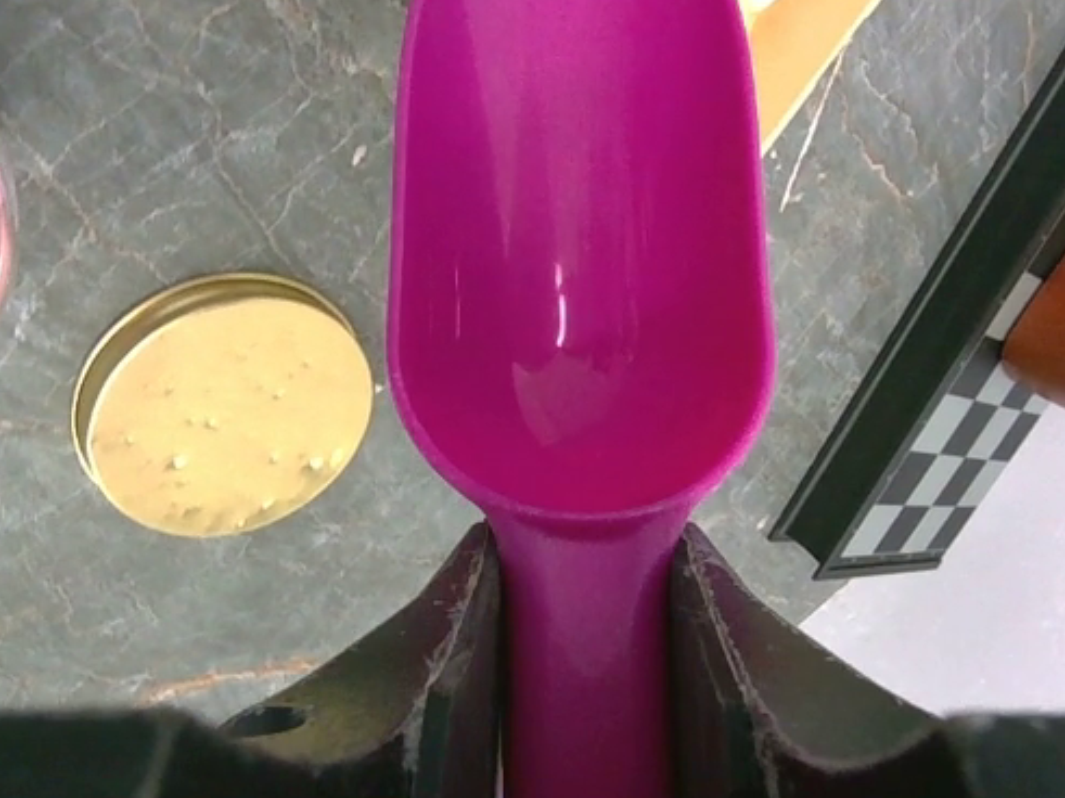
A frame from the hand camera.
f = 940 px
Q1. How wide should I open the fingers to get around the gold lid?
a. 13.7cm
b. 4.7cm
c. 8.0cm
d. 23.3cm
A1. c

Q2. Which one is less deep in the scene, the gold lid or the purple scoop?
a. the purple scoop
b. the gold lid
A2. a

